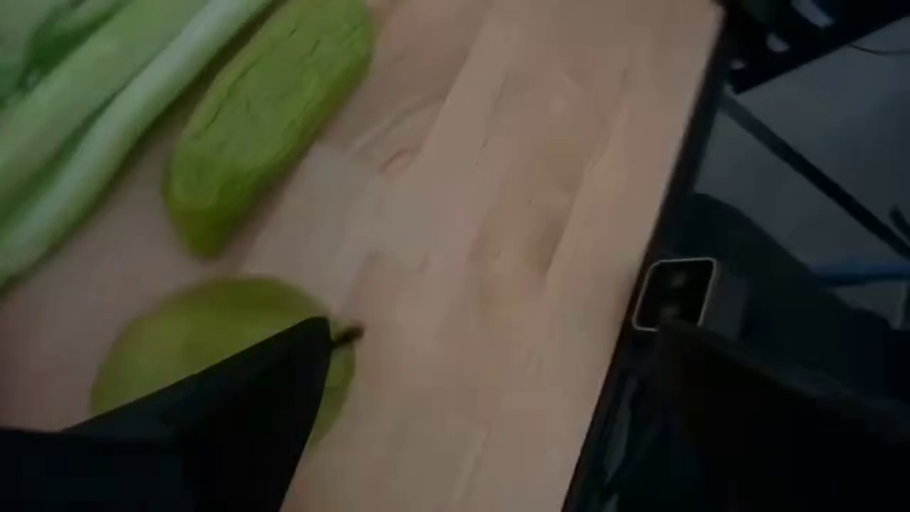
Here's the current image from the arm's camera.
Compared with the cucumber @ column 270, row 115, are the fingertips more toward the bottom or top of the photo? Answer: Bottom.
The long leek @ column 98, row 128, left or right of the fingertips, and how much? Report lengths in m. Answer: Left by 0.142 m.
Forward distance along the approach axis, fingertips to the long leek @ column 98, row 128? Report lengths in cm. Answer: About 7.6 cm.
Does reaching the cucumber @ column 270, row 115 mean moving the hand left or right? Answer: Left.
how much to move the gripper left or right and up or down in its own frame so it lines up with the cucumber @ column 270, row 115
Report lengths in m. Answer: Left by 0.083 m, up by 0.047 m.
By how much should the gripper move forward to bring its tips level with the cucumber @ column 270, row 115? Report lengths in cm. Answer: About 9.0 cm.
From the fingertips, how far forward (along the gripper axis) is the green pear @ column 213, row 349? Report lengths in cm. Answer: About 6.8 cm.
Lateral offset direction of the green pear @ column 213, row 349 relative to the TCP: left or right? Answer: Left.
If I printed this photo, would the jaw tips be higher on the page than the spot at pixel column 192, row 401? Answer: Yes.
